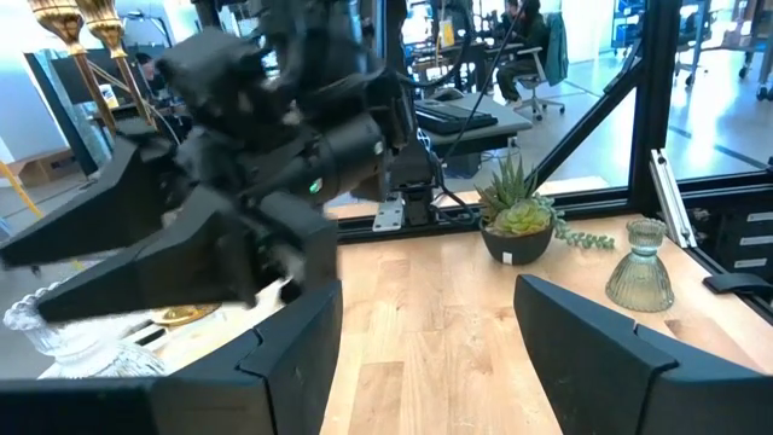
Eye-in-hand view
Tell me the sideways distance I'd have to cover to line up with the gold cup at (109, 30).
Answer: left: 0.228 m
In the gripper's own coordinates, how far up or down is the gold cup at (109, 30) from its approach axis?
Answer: up: 0.092 m
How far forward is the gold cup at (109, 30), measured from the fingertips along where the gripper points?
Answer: 0.234 m
